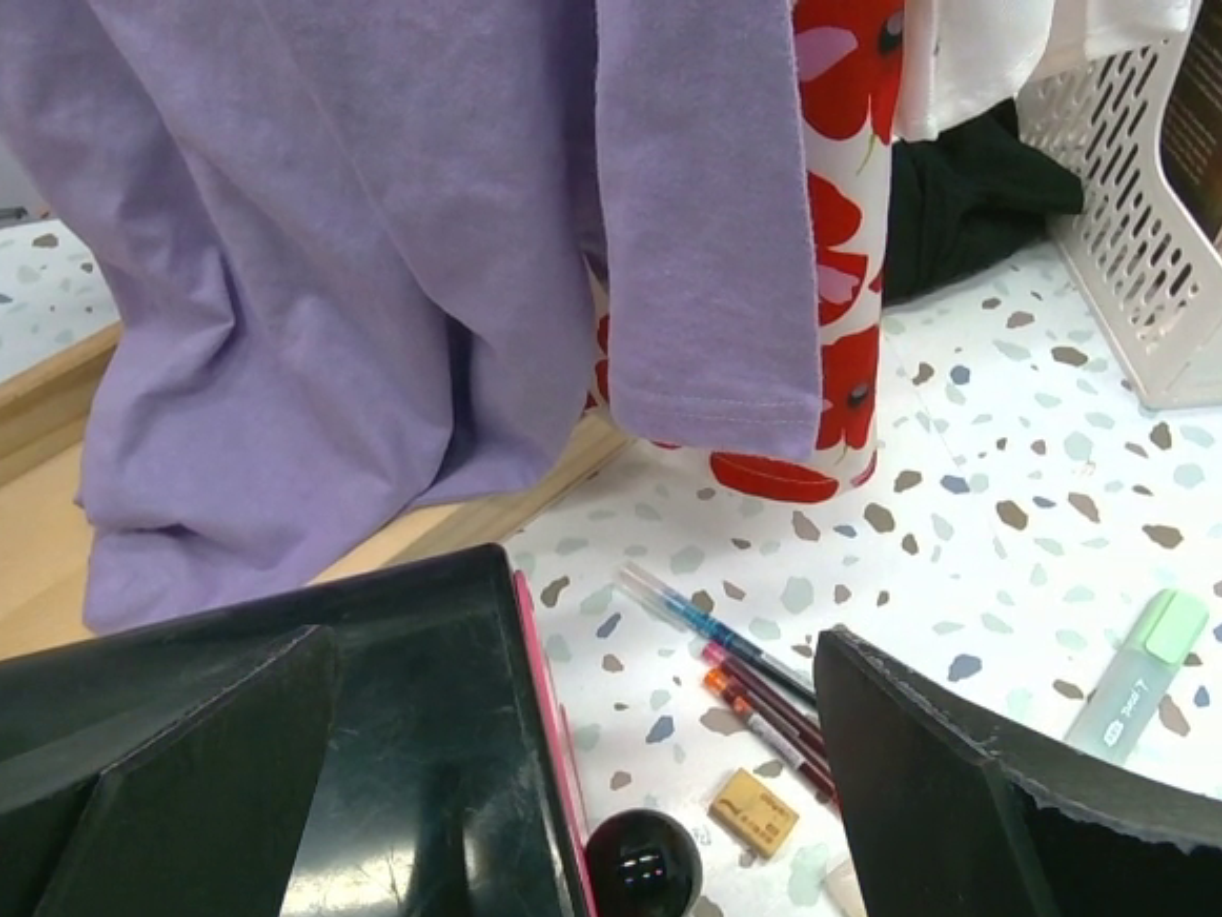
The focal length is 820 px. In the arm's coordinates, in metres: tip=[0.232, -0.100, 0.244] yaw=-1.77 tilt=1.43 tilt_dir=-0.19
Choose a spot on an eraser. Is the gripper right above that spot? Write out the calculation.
Eraser: at (751, 810)
Where the gripper would land: (620, 878)
Error right in the image ≈ 0.056 m
Error up in the image ≈ 0.024 m
Image right, in the arm's axes = (cos(yaw), sin(yaw)) = (cos(-1.77), sin(-1.77)) = (-0.198, -0.980)
Image up, in the arm's axes = (-sin(yaw), cos(yaw)) = (0.980, -0.198)
Move = error right * image right + error up * image up = 0.056 * (-0.198, -0.980) + 0.024 * (0.980, -0.198) = (0.012, -0.060) m
New position = tip + move = (0.232, -0.100) + (0.012, -0.060) = (0.244, -0.160) m
Length of the move = sqrt(0.012^2 + (-0.060)^2) = 0.061 m
Lined up (within 0.02 m)? 0.061 >= 0.02, so no
